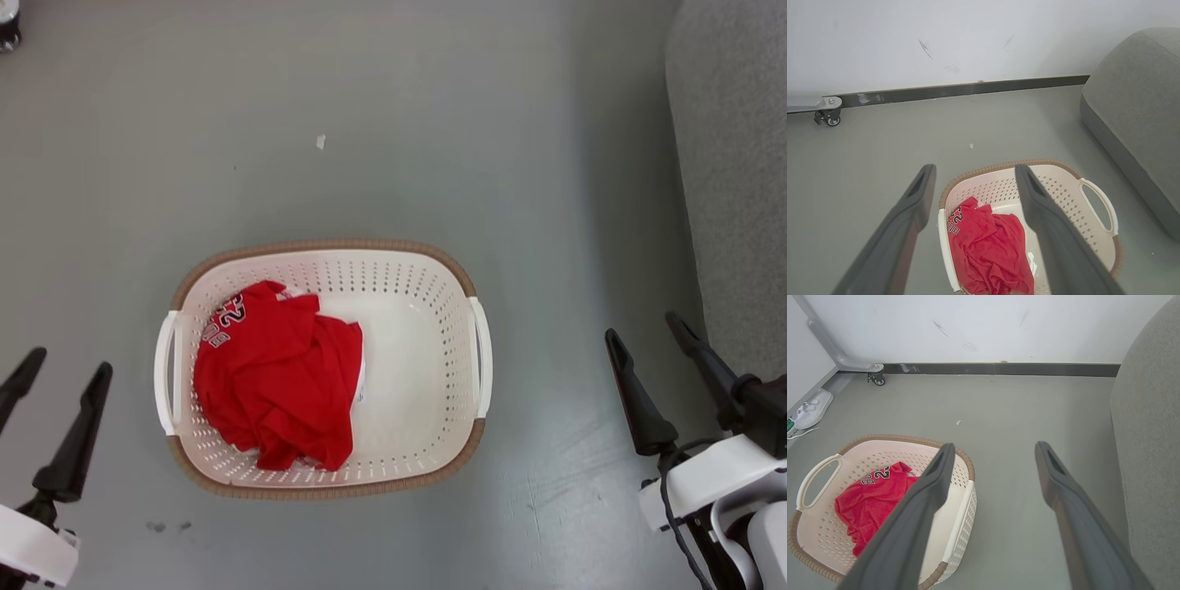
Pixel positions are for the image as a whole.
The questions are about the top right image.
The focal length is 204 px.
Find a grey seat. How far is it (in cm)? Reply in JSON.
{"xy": [1168, 123], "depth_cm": 42.2}
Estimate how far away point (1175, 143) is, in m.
0.414
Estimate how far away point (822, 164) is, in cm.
49.3
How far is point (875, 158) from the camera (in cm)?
52.4
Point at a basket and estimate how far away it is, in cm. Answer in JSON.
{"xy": [1065, 197], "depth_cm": 42.4}
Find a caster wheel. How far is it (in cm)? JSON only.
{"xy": [829, 117], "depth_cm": 54.3}
